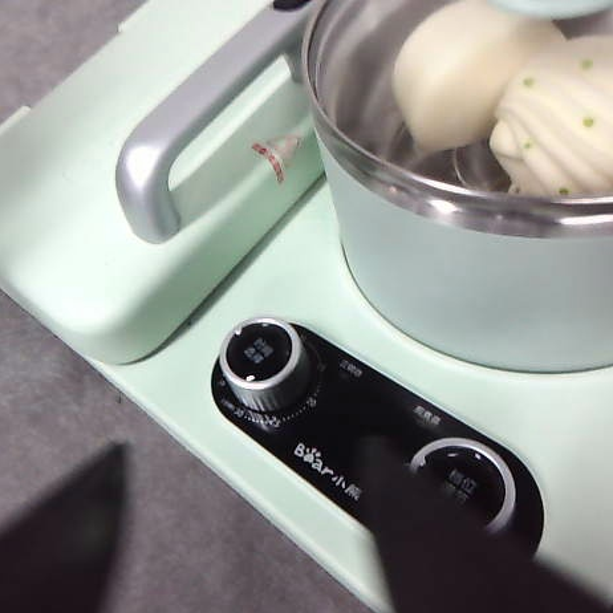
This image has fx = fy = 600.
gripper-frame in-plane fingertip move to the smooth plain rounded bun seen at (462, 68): 7.9 cm to the right and 7.7 cm up.
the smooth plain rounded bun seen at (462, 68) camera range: 21.7 cm.
